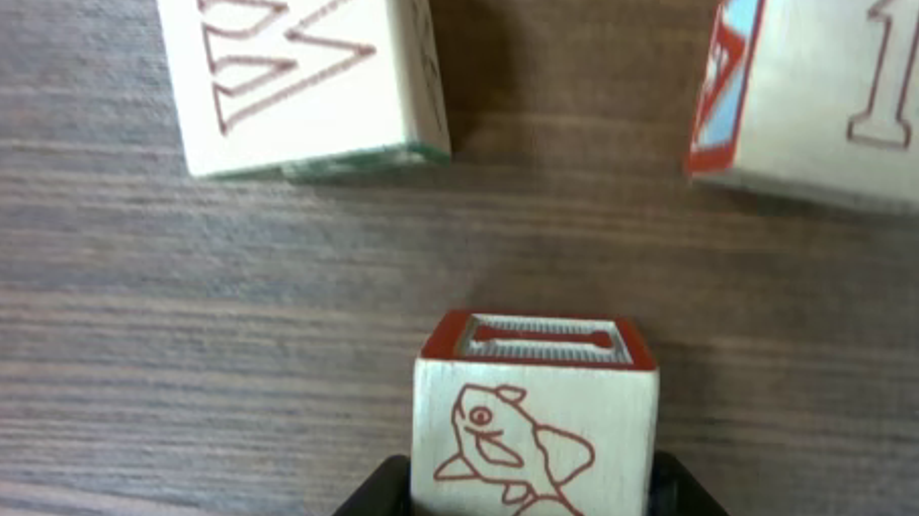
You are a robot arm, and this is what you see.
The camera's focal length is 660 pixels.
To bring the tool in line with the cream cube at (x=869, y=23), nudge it right.
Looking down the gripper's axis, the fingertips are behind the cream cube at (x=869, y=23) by 9 millimeters.
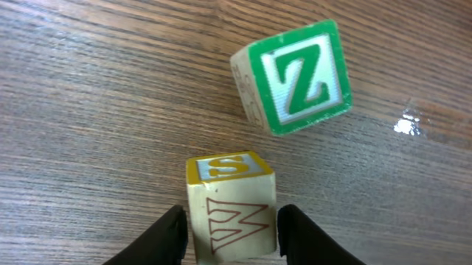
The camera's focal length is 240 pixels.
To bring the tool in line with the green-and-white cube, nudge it right.
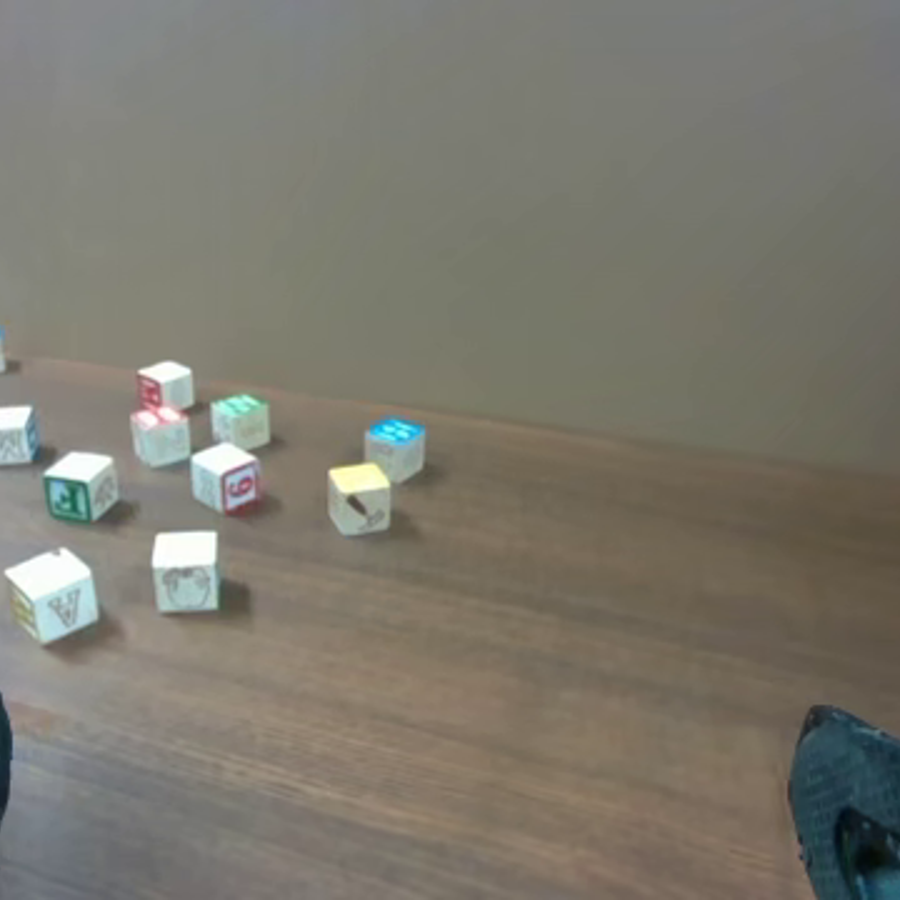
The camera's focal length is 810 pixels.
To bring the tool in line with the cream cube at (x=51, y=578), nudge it left.
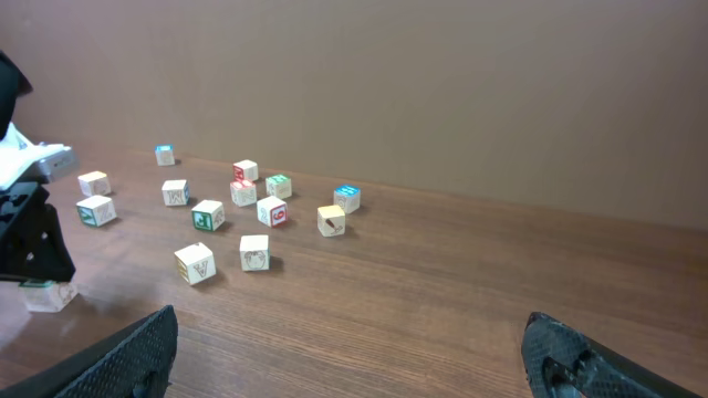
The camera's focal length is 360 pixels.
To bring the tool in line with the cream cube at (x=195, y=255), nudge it left.
